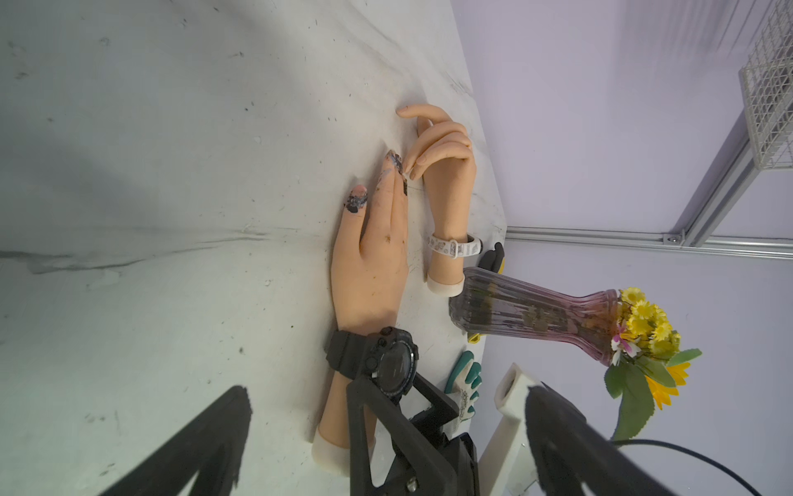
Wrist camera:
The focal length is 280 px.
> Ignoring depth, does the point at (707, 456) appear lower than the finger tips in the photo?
Yes.
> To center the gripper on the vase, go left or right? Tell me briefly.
Right, I think.
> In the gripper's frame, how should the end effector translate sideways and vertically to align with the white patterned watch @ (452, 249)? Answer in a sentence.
Shift 7.2 cm right and 6.1 cm down.
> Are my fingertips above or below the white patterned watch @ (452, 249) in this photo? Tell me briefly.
The fingertips appear below the white patterned watch @ (452, 249) in the photo.
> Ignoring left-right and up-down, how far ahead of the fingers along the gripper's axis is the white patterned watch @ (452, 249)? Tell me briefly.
Approximately 22.1 cm.
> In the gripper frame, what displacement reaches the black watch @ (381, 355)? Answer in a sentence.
The gripper should go 0.6 cm left, 7.4 cm down and 8.7 cm forward.
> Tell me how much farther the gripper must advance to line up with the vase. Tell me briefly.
Looks like 29.0 cm.
